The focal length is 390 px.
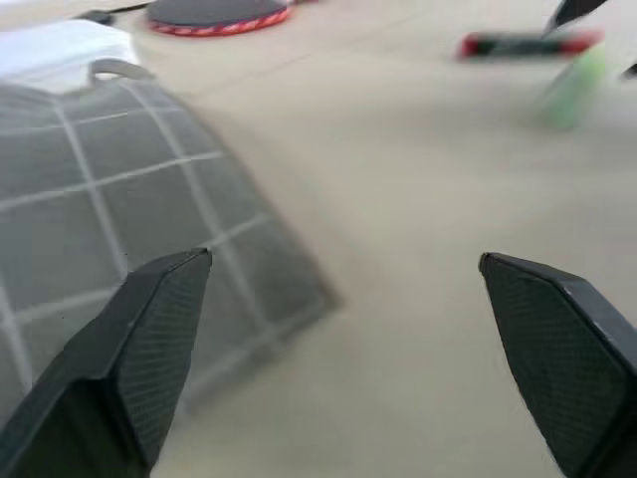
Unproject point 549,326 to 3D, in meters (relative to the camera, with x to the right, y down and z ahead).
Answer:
(0.043, 0.016, 0.072)

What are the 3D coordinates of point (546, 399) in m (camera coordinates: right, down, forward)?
(0.043, 0.030, 0.073)

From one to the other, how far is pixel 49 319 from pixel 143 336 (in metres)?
0.081

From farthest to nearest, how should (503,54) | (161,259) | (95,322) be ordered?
(503,54) > (161,259) > (95,322)

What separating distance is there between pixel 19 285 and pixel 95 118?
9.4 cm

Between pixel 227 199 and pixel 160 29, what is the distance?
0.347 metres

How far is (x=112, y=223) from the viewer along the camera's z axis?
0.146 meters

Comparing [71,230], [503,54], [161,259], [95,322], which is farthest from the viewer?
[503,54]

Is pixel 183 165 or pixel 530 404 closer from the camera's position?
pixel 530 404

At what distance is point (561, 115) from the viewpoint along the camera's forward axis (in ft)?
0.822

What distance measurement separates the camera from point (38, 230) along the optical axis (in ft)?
0.453

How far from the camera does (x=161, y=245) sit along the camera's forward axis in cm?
14.5

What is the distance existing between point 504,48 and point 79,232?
1.191 feet

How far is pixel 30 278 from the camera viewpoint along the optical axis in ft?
0.419

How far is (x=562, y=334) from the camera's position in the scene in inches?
2.69

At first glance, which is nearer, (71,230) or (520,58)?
(71,230)

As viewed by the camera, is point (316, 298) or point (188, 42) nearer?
point (316, 298)

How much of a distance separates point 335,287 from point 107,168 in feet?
0.343

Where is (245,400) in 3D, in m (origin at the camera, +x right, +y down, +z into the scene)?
(-0.022, 0.050, 0.122)

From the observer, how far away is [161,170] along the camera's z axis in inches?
6.53

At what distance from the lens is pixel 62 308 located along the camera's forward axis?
12.4cm

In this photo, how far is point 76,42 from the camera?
0.311 meters
